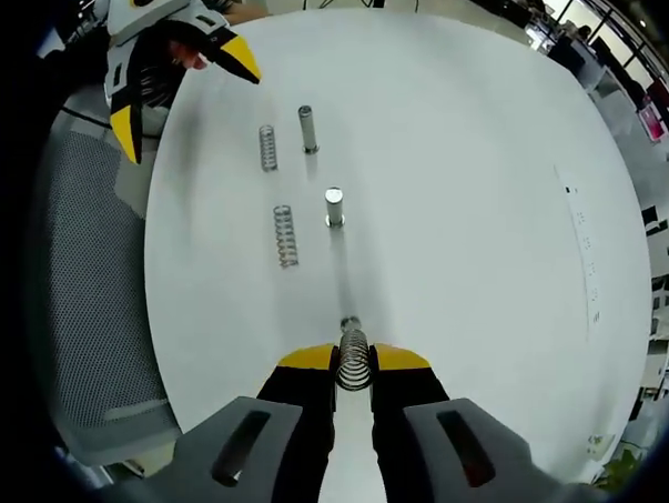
I want to know how far pixel (360, 132) is from the camera. -> About 8.9 inches from the camera.
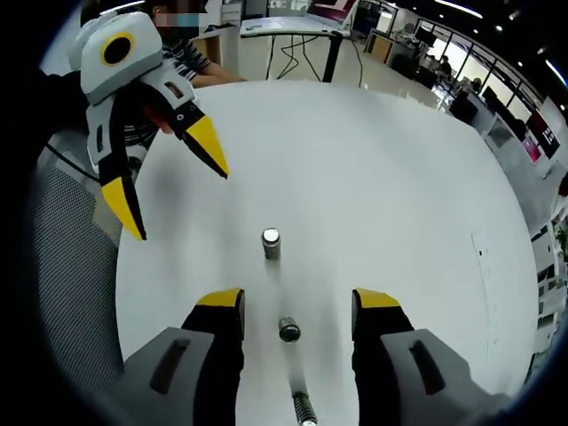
I want to know how far the springs at (271, 242) is from the camera. -> About 5.9 inches from the camera.
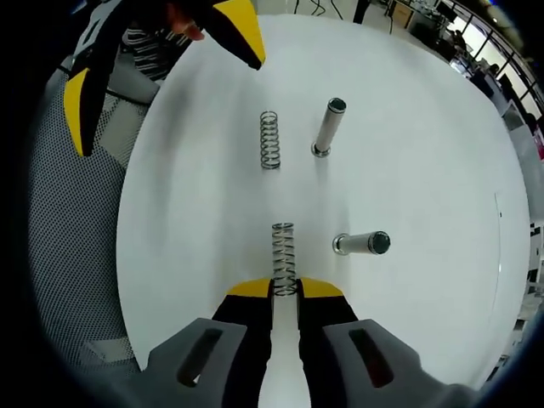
I want to know how far the loose spring at (269, 138) is from the camera. -> About 6.0 inches from the camera.
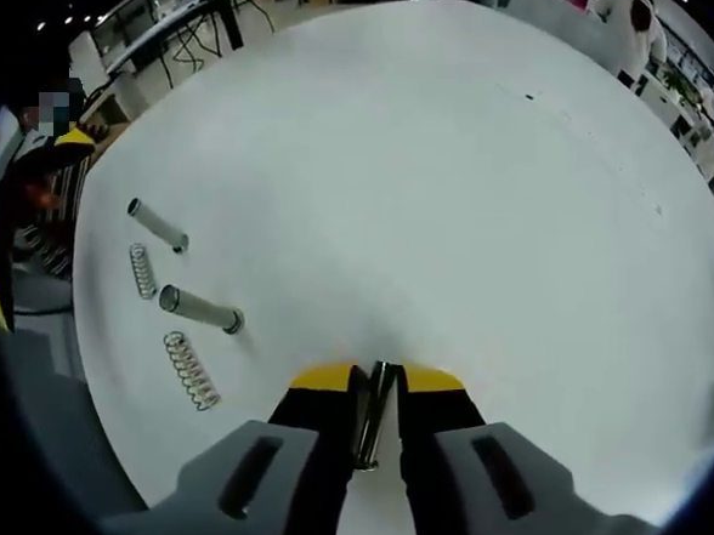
I want to know how far the short grey metal pin at (370, 422) is from the camera. -> About 4.6 inches from the camera.
